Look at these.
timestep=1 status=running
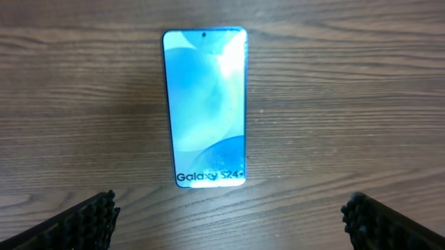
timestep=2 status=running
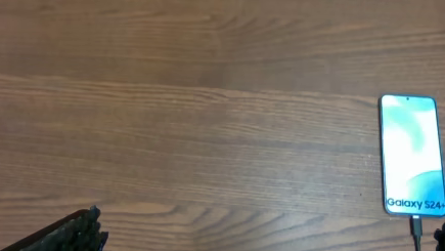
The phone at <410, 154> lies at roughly 43.1 cm from the camera.
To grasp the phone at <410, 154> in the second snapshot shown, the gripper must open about 8.0 cm.
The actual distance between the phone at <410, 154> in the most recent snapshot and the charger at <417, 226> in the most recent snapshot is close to 9.0 cm.
